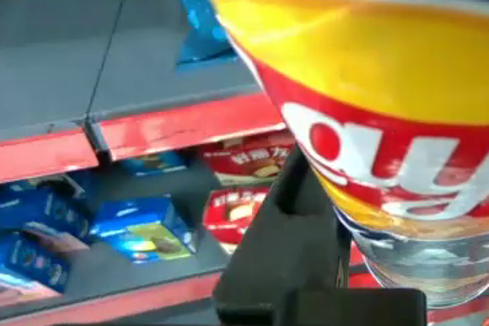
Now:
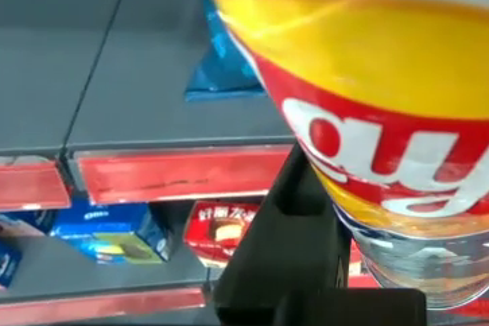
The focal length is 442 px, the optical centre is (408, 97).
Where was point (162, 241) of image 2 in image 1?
[187, 235]
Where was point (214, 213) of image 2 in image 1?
[228, 199]
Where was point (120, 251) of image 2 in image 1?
[153, 246]
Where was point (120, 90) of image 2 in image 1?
[126, 72]
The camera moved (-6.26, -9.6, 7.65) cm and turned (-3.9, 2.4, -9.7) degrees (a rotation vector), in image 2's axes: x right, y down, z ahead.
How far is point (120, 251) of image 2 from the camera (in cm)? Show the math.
Same point in image 1: (153, 246)
Lens distortion: small
Without the rotation = (153, 246) rotated by (3.9, -2.4, 9.7) degrees = (113, 170)
Disparity in y = 170 - 251 = -81 px
Pixels from centre = 170 - 97 = 73 px
Depth = (focal length * move down - pixels from centre * move ahead) / disparity = (442 * (-9.6) - 73 * 7.65) / (-81) = (-4243.2 - 558.45) / (-81) = -4801.65 / (-81) = 59.3 cm
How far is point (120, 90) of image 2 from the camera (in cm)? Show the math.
Same point in image 1: (126, 72)
Lens distortion: small
Without the rotation = (126, 72) rotated by (3.9, -2.4, 9.7) degrees = (108, -10)
Disparity in y = -10 - 90 = -100 px
Pixels from centre = -10 - 97 = -107 px
Depth = (focal length * move down - pixels from centre * move ahead) / disparity = (442 * (-9.6) - (-107) * 7.65) / (-100) = (-4243.2 - (-818.55)) / (-100) = -3424.65 / (-100) = 34.2 cm
